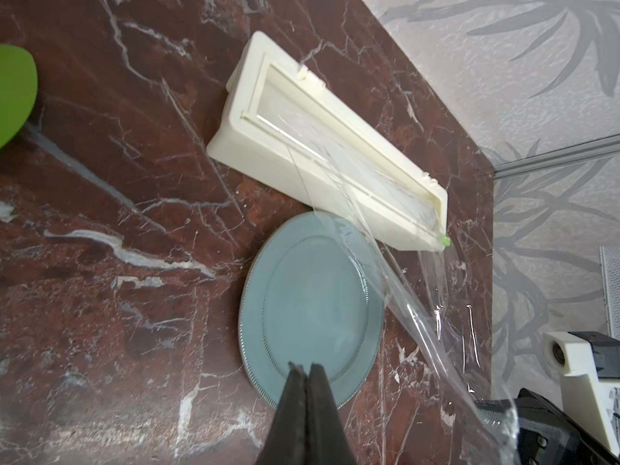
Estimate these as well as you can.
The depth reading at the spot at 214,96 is 10.7 inches.
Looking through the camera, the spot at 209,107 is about 10.5 inches away.
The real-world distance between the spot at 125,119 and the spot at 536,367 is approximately 37.2 inches.
